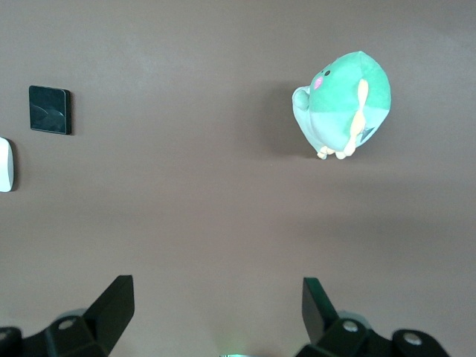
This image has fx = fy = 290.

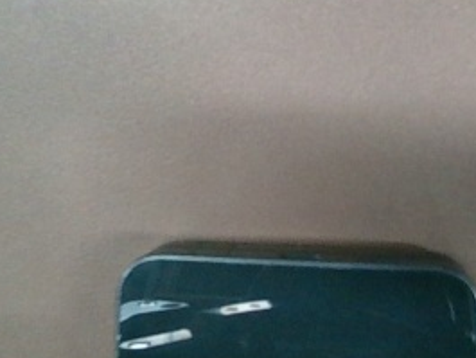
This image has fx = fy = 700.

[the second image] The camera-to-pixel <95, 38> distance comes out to 15.0 cm.
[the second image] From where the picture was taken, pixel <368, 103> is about 14.5 cm away.
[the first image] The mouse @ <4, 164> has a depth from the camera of 56.9 cm.
